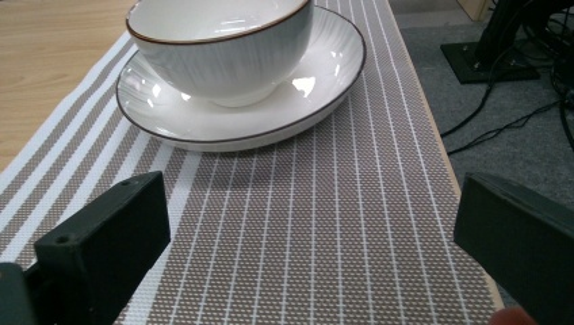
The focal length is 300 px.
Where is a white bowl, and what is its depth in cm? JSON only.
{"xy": [222, 46], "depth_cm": 14.5}
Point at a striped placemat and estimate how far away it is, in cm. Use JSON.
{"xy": [312, 217], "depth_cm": 16.0}
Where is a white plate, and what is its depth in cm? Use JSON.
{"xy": [198, 125], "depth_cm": 21.1}
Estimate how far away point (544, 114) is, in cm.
105.5
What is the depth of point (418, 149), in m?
0.181
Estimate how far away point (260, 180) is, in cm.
18.0
